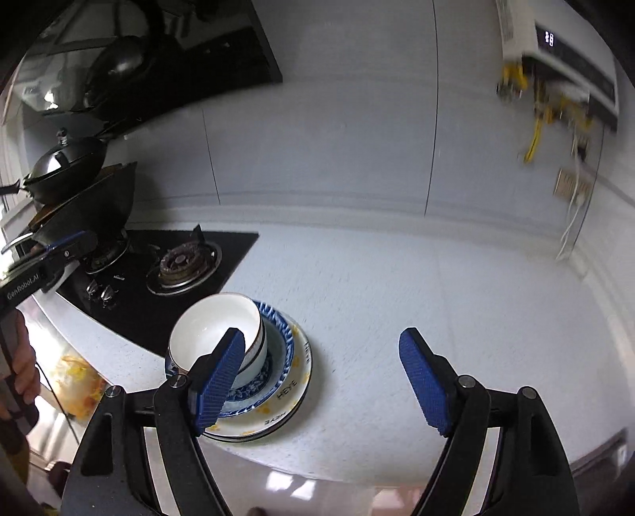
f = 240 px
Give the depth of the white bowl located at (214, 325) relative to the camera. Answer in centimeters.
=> Around 26.2 cm.
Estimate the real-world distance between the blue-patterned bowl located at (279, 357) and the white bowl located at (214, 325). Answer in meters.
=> Around 0.086 m.
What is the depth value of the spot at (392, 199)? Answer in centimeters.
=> Around 59.6 cm.
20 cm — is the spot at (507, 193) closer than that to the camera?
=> No.
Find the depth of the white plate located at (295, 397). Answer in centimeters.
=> Around 25.7 cm.
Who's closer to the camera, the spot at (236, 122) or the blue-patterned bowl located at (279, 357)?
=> The blue-patterned bowl located at (279, 357).
